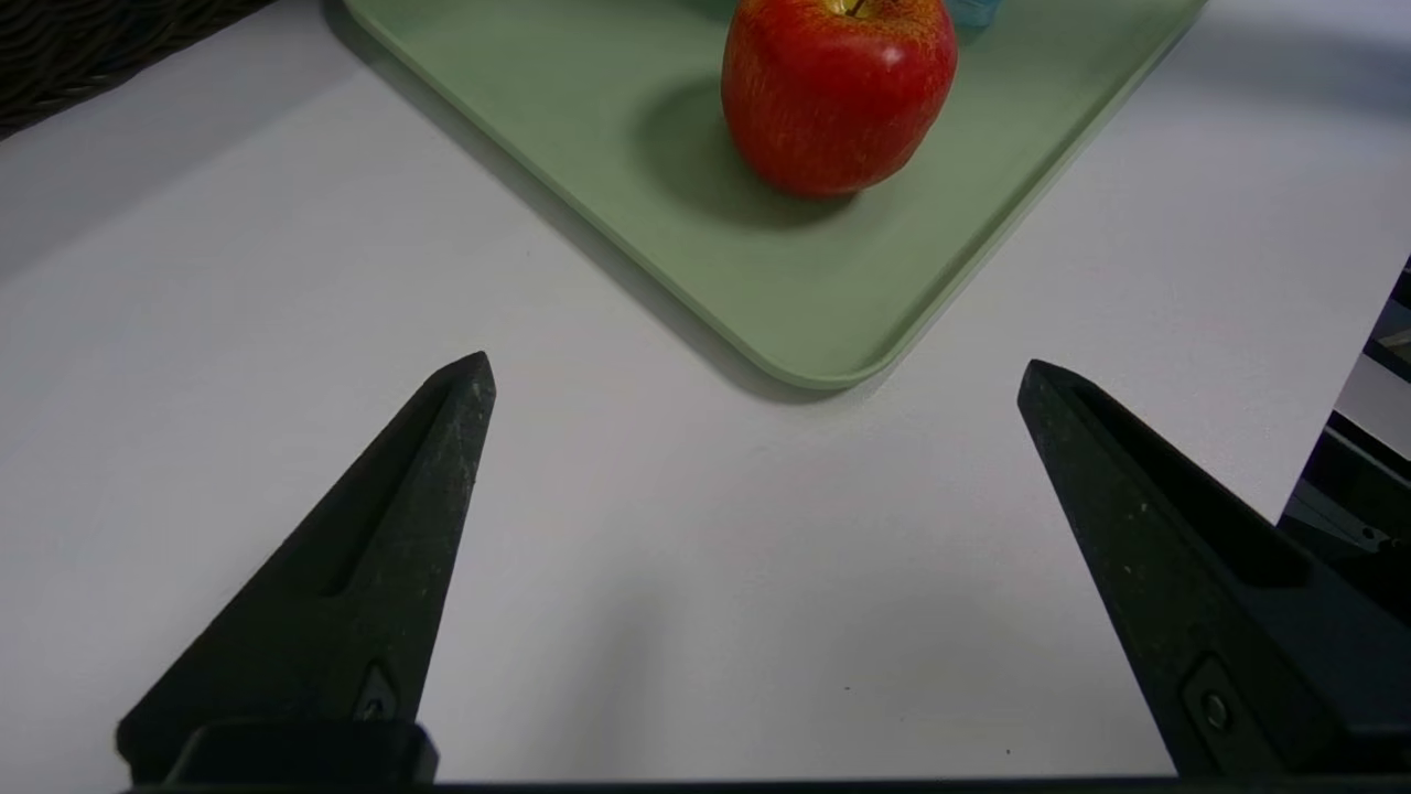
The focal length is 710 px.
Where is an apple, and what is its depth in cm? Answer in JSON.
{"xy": [840, 64], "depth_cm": 21.5}
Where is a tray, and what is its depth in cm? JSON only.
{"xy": [580, 78], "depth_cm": 28.2}
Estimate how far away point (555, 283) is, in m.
0.248
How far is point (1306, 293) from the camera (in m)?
0.298
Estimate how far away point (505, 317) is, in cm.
24.0
